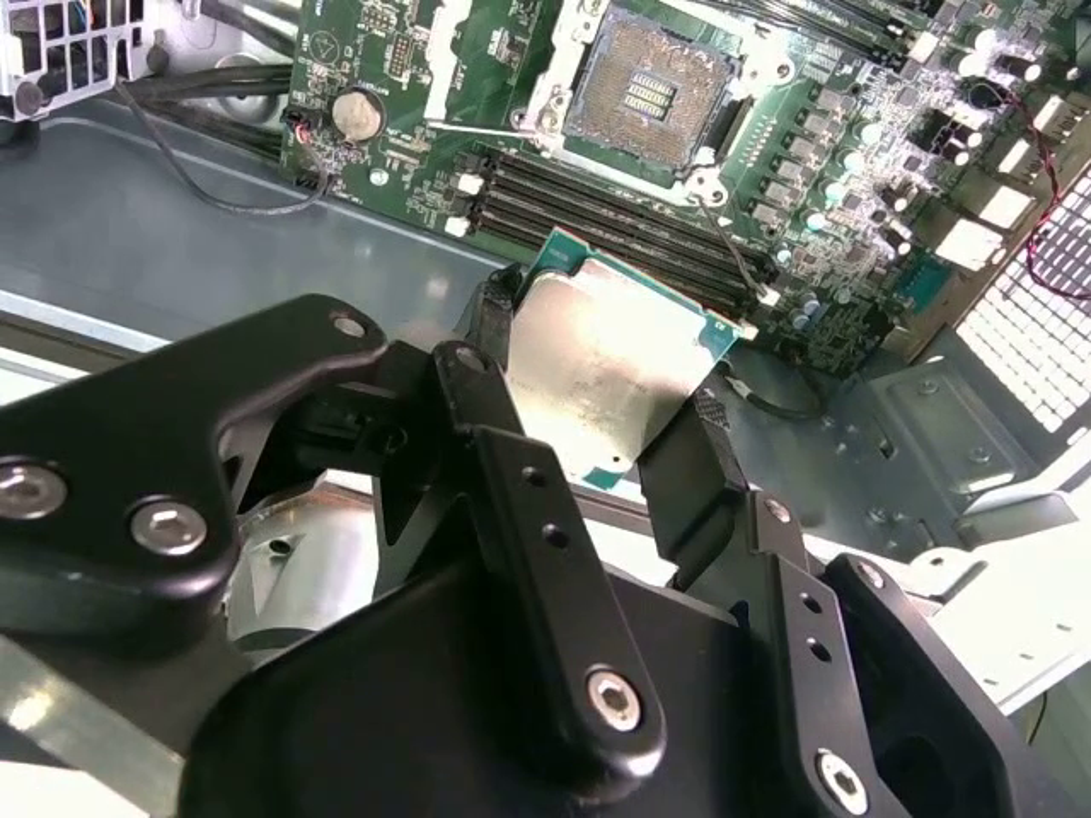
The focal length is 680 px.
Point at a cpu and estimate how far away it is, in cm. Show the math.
Location: (606, 384)
Edge pixels: (512, 323), (676, 414)
Size in the image = √((676 − 512)² + (414 − 323)²) = 188 px
Actual size ≈ 4.3 cm
Distance from the camera = focal length × actual size ÷ size in the image = 680 × 4.3 ÷ 188 = 15.6 cm
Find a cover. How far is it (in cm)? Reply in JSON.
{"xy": [519, 70], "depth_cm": 27.8}
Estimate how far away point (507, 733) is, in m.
0.06
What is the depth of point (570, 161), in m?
0.30
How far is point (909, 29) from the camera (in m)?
0.26
